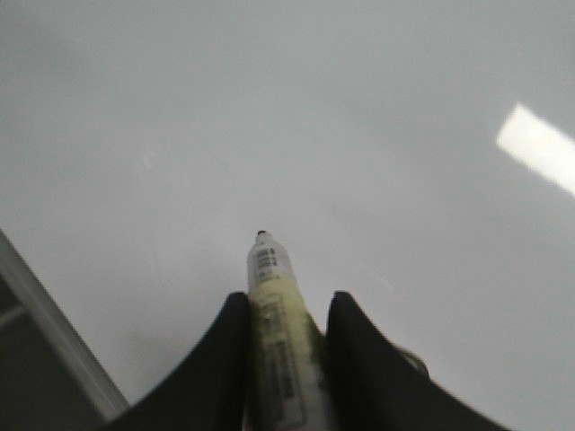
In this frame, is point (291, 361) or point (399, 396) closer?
point (399, 396)

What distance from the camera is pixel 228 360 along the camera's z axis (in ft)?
0.268

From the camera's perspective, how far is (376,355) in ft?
0.271

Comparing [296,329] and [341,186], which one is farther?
[341,186]

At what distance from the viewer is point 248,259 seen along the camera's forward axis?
0.456ft

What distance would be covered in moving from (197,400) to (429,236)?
0.210m

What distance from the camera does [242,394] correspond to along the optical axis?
0.230 feet

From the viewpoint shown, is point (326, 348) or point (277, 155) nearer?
point (326, 348)

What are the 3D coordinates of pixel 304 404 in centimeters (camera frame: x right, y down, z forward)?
(0.2, 3.5, 7.9)

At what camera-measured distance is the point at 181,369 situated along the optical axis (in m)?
0.078

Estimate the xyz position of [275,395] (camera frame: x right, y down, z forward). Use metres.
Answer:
(-0.003, 0.036, 0.084)

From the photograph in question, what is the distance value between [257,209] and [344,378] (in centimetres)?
18.8

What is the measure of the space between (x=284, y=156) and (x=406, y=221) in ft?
0.270

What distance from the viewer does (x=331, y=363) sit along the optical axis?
0.080 m

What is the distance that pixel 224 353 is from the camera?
0.274ft

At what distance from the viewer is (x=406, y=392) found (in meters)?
0.070

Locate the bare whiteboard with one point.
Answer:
(269, 117)
